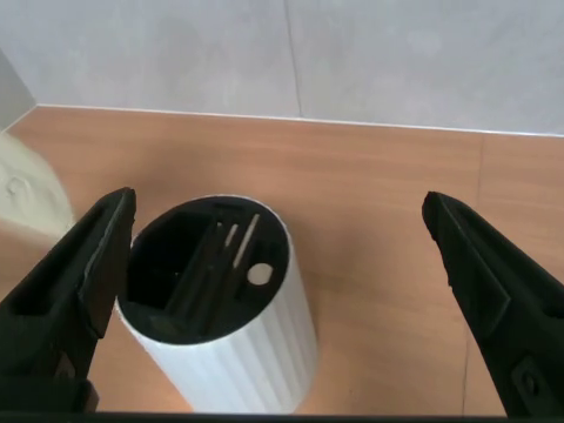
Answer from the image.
Comparing the point at (x=484, y=41) and the holder at pixel (x=230, y=341), the more distant object is the point at (x=484, y=41).
Between the point at (x=348, y=319) and the holder at pixel (x=230, y=341), the distance is 9.6 inches.
The point at (x=504, y=126) appears at a camera distance of 23.9 inches.
The image puts the point at (x=367, y=41) at a depth of 23.1 inches.
The point at (x=205, y=91) and the point at (x=484, y=41) sit about 19.2 inches from each other.
